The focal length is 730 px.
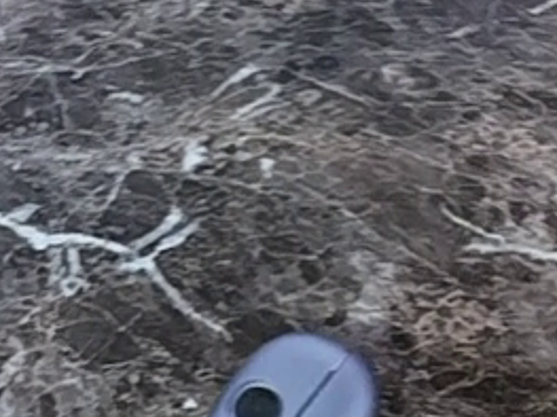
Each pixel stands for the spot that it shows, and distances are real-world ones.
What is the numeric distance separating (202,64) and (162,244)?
0.087 metres

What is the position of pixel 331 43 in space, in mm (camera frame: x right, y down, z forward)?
(23, -71, 307)

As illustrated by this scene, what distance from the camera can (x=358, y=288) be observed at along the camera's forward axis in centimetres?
25.1

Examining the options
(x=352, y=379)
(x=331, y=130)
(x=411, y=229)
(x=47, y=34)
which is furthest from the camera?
(x=47, y=34)

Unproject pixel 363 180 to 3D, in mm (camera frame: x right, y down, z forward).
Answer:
(32, -10, 272)

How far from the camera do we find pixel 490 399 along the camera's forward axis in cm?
22.5

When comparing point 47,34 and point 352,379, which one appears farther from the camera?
point 47,34

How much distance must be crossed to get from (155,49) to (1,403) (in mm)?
169

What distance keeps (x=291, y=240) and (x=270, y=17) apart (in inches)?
4.42

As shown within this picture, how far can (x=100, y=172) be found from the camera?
293 mm

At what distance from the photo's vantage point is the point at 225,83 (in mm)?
305

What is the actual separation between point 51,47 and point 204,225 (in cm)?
13.1

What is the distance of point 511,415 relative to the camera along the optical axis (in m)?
0.221

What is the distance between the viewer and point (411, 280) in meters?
0.250

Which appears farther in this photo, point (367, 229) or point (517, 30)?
point (517, 30)

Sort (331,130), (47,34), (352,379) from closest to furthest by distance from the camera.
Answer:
1. (352,379)
2. (331,130)
3. (47,34)

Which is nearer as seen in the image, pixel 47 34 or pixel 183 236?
pixel 183 236

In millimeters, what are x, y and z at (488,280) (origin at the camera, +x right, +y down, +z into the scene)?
(72, 26, 245)

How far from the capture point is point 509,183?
0.261 metres

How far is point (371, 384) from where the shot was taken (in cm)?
21.1

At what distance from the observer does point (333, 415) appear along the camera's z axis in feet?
0.672

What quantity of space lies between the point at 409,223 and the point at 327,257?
3.2 cm

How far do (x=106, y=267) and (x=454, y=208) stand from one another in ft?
0.429
